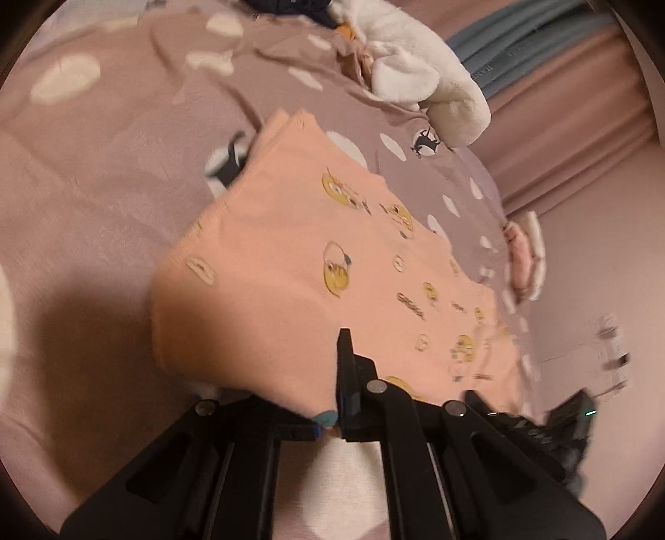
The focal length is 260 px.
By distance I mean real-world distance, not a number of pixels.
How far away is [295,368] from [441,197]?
1.617 ft

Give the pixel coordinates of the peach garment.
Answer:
(291, 291)

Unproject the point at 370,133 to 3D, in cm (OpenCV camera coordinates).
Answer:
(5.8, -21.8, 35.8)

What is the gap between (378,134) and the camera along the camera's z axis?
0.388 metres

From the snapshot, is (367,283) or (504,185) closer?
(367,283)

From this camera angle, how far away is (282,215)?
0.122 m

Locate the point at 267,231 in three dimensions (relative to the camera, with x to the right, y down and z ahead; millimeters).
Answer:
(-30, -18, 111)

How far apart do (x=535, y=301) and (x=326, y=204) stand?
54.24 inches

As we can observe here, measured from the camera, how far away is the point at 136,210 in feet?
0.283

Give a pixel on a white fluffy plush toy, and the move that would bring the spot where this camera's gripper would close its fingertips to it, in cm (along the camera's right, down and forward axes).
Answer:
[419,83], offset (18.5, -43.7, 28.2)

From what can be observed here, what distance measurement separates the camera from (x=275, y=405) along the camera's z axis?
0.070 meters

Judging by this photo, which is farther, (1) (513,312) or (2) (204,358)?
(1) (513,312)

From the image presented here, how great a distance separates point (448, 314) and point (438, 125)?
20.61 inches

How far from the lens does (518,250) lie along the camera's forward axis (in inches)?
24.71

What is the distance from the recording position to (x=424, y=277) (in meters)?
0.203

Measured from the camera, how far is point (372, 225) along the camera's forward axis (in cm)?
17.4

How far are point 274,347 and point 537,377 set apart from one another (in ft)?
2.829

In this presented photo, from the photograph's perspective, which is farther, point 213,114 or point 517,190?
point 517,190

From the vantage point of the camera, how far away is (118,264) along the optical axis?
0.242 feet
